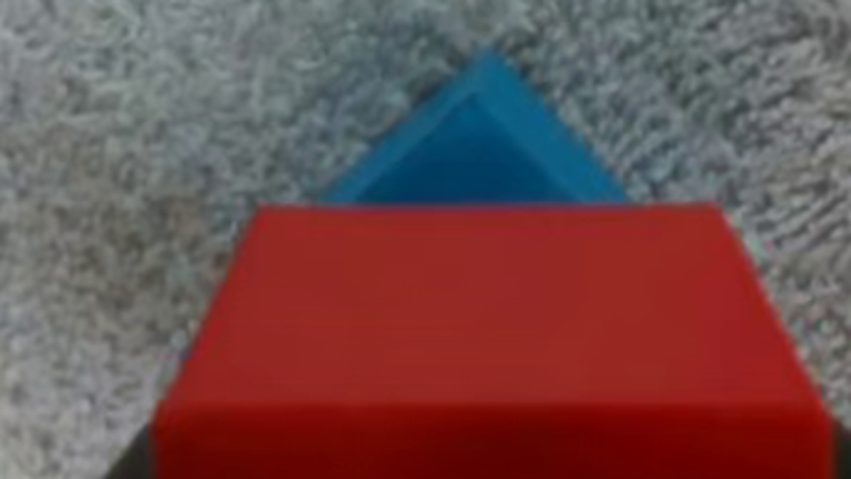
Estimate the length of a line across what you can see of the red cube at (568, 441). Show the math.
Actual span ≈ 3.9 cm
Endpoints: (155, 441), (829, 441)
Apparent span = 829 − 155 = 674 px
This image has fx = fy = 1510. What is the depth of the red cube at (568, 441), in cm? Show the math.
Distance = focal length × actual span / apparent span = 1510 × 3.9 / 674 = 8.7 cm
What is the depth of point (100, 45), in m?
0.185
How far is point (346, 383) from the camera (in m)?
0.090
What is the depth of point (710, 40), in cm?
17.9
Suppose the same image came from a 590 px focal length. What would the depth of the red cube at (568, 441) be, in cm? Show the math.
Distance = focal length × actual span / apparent span = 590 × 3.9 / 674 = 3.4 cm
